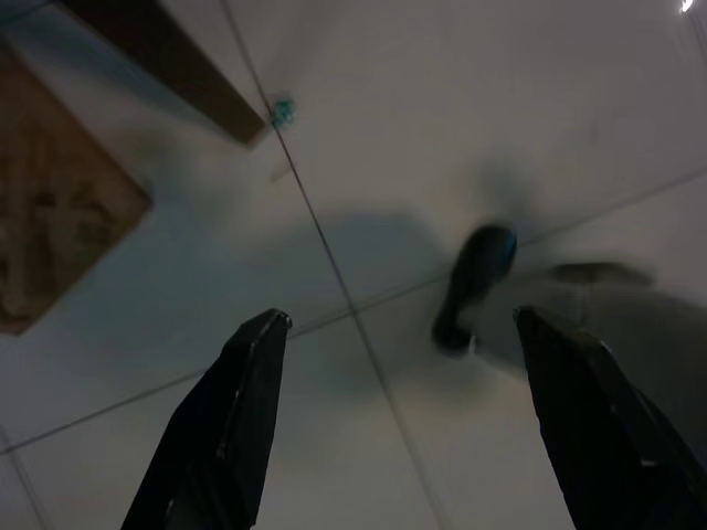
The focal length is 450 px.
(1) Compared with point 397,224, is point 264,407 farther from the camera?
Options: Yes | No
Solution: No
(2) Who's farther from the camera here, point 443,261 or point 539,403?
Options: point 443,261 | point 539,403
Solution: point 443,261
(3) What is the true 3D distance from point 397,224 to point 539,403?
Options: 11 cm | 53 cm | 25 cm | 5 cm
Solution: 53 cm
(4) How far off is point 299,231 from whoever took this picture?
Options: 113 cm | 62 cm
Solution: 62 cm
